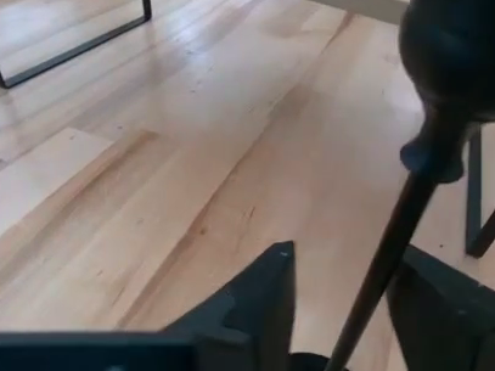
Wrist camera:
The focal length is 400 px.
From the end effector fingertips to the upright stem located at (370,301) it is 1.8 cm.
